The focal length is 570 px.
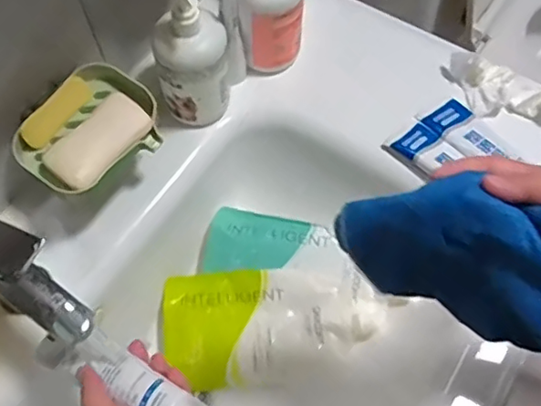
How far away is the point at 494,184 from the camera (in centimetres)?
35.0

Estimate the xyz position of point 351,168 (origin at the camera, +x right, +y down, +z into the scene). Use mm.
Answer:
(94, -40, 664)

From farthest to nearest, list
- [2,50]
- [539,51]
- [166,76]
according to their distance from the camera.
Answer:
[539,51]
[166,76]
[2,50]

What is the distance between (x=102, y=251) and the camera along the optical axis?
2.089 feet

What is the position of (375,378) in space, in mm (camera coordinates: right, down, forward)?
(114, 191, 642)

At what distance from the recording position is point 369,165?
2.138 feet

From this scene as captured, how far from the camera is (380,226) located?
369mm

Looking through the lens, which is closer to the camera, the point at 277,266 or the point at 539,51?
the point at 277,266

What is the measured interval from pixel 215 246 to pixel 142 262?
0.088m

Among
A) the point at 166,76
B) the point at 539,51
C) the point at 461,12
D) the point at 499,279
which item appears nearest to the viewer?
the point at 499,279

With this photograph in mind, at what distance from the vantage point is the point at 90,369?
0.473m

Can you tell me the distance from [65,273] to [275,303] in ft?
0.774

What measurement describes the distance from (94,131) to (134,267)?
19.7cm

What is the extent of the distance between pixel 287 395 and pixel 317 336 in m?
0.071

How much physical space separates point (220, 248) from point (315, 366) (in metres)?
0.173

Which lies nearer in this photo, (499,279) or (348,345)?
(499,279)

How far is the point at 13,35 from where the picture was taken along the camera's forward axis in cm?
50.6

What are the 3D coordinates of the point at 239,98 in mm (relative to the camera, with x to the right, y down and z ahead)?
(-37, -125, 679)

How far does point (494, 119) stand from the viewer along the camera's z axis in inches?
25.64

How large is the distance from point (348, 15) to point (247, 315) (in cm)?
38.7

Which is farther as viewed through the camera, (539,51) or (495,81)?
(539,51)

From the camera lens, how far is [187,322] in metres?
0.659

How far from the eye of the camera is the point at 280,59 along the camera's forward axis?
640 millimetres
